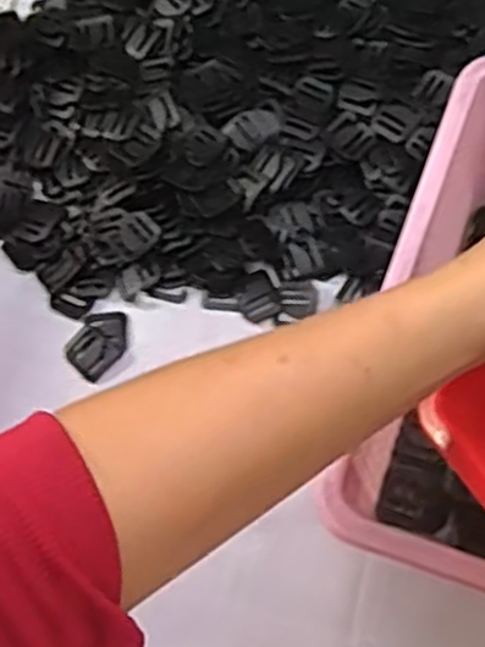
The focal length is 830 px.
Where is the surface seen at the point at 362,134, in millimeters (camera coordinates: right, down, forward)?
(87, -136, 594)

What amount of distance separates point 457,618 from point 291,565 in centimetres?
10.5

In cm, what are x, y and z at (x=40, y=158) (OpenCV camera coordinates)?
(-14.8, -12.3, 62.9)

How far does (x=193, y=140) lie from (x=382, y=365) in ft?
1.24

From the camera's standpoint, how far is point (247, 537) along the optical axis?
1.700 ft

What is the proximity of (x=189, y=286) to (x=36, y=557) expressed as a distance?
36.4 centimetres

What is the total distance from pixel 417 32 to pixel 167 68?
19.3 cm

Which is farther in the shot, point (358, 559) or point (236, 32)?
point (236, 32)

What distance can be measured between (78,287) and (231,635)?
257mm

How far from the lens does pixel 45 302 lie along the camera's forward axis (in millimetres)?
598

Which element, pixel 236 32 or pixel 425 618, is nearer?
pixel 425 618

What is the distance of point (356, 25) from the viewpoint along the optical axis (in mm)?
633

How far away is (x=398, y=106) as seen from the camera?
0.60 metres

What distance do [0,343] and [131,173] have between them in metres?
0.15

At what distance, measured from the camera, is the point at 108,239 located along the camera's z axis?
0.59 metres

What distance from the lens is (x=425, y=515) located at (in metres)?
0.51

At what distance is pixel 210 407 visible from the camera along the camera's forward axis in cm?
25.8

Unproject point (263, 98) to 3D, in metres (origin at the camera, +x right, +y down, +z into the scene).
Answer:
(0.016, -0.167, 0.616)

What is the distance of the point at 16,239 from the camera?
612mm

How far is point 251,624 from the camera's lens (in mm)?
506
